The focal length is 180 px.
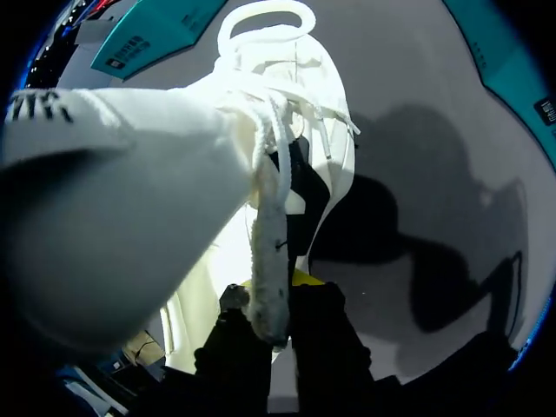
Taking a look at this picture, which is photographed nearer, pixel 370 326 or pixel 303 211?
pixel 303 211

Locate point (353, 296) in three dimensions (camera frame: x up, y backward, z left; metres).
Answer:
(-0.083, -0.135, -0.062)

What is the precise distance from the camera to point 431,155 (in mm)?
112

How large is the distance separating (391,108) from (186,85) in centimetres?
25.0

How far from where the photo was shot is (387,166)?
126 mm

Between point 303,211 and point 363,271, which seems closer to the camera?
point 303,211

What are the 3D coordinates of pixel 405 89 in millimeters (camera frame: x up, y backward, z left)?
(100, -115, -111)

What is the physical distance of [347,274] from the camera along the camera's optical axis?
5.38 inches

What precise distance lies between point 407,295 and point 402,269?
1.14 inches

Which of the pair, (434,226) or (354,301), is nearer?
(434,226)

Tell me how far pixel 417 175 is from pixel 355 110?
0.242ft

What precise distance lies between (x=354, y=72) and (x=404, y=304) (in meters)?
0.216

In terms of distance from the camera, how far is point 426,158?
113 millimetres

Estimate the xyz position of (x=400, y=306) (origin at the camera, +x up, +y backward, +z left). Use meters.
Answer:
(-0.096, -0.119, -0.107)

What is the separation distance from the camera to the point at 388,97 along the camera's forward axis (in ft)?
0.398

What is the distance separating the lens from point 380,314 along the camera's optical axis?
12.6 centimetres

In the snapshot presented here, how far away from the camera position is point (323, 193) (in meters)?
0.106

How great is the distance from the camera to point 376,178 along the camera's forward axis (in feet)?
0.423

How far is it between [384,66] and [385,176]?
10.9cm

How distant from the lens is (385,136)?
12.5cm

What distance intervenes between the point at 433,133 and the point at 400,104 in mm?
38
